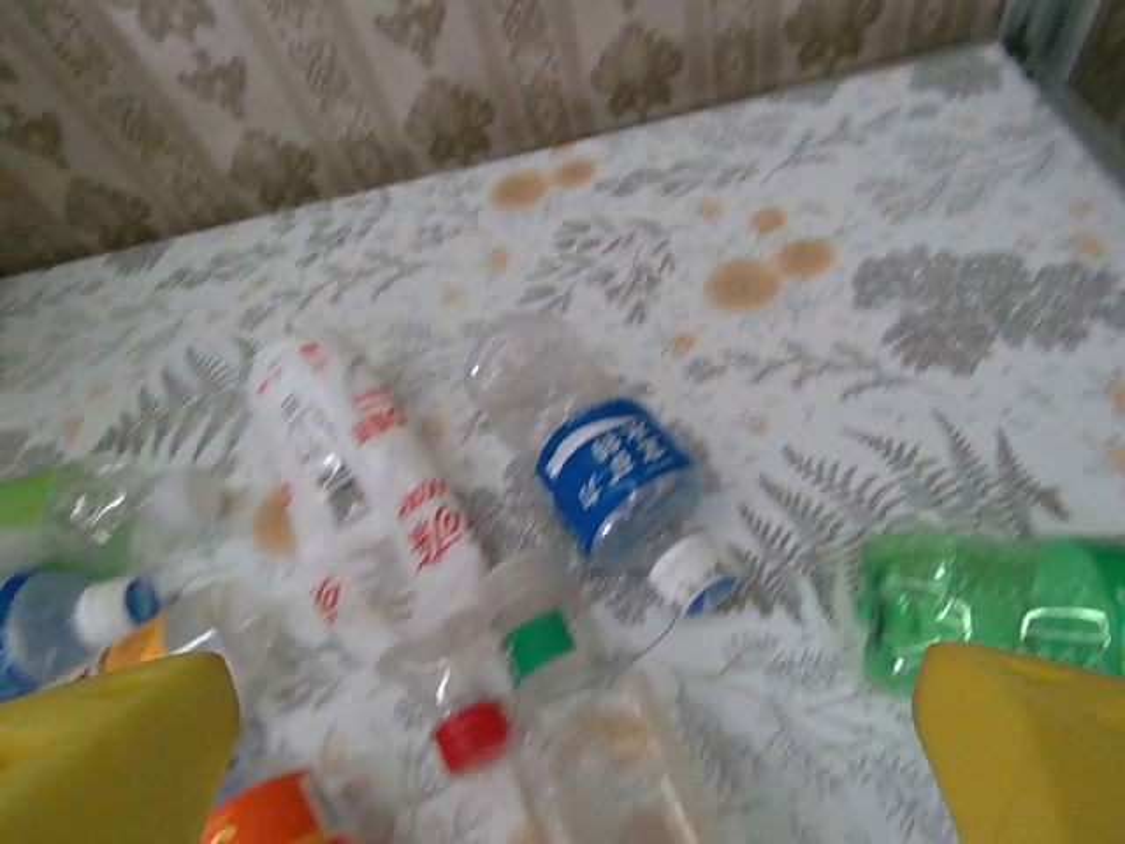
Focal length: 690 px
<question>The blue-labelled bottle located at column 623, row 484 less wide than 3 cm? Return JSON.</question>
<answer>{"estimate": false}</answer>
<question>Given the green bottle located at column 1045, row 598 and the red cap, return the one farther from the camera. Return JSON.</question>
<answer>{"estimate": "red cap"}</answer>
